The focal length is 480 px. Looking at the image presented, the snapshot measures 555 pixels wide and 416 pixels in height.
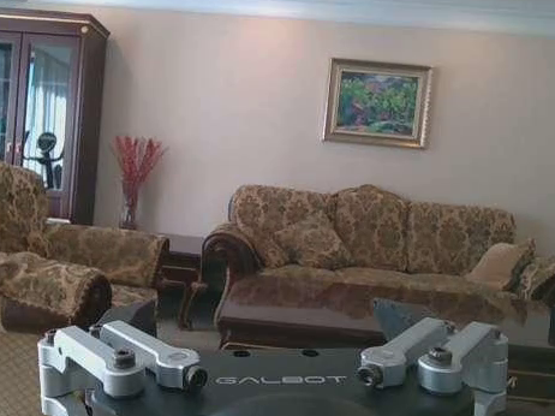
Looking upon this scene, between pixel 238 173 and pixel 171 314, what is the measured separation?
3.943 feet

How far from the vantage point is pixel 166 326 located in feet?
9.560

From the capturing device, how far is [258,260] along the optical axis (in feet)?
9.566

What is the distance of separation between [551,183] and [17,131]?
4.050 metres

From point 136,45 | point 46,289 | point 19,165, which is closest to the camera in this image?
point 46,289

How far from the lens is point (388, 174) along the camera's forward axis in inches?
148.28

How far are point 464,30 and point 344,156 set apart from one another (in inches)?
52.42

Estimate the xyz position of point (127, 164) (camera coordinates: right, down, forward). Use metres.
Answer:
(-1.130, -0.331, 3.492)

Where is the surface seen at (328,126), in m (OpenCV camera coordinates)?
(0.393, -0.634, 3.725)

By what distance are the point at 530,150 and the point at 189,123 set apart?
265.5cm

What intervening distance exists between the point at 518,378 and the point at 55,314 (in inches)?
61.66

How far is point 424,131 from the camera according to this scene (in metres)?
3.730

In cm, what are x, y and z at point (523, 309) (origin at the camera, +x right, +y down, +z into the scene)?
(115.0, 47.7, 231.1)

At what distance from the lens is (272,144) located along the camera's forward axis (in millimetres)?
3734

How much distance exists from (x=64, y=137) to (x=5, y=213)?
1.579m

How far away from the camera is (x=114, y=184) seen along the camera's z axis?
3.720 meters

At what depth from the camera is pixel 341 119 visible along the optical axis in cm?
372.7

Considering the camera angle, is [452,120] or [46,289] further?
[452,120]

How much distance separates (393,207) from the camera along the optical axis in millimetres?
3509

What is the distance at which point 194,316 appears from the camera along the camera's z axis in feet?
10.678

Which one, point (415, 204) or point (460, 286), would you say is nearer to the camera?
point (460, 286)

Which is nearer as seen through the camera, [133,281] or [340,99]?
[133,281]

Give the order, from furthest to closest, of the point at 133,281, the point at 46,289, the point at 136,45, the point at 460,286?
the point at 136,45 > the point at 460,286 > the point at 133,281 > the point at 46,289
